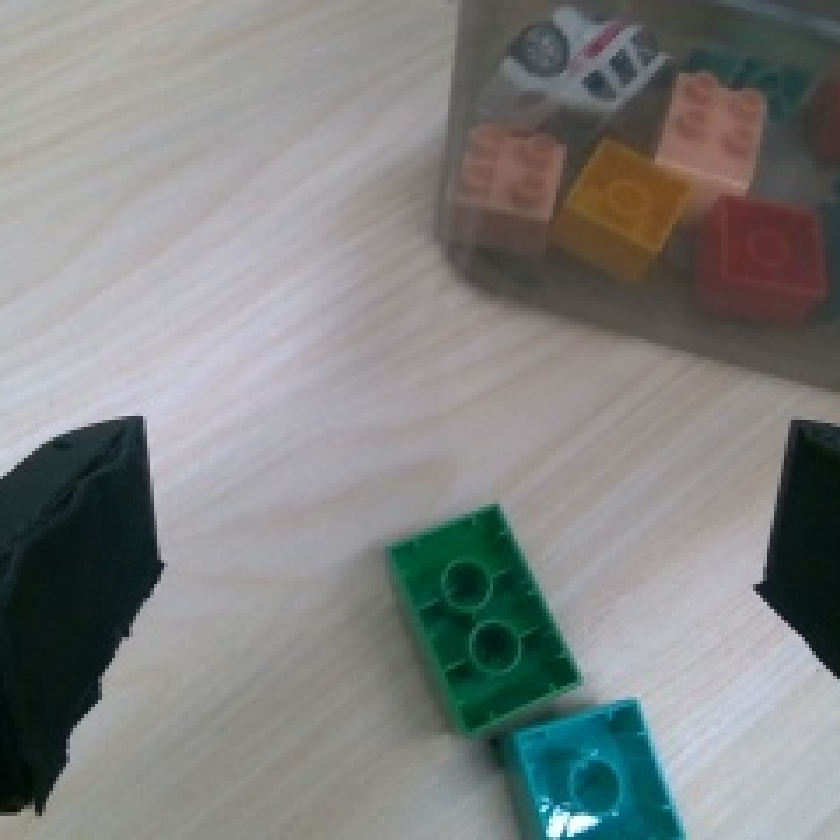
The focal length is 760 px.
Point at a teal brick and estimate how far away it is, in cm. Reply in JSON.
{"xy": [586, 775], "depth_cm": 18.0}
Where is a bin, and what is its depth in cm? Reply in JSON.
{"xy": [705, 351], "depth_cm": 24.1}
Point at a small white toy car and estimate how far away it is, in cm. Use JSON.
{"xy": [572, 57], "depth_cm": 14.4}
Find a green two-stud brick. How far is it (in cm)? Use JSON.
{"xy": [481, 617], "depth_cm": 19.4}
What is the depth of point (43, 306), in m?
0.23
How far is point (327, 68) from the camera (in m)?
0.28
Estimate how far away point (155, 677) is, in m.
0.19
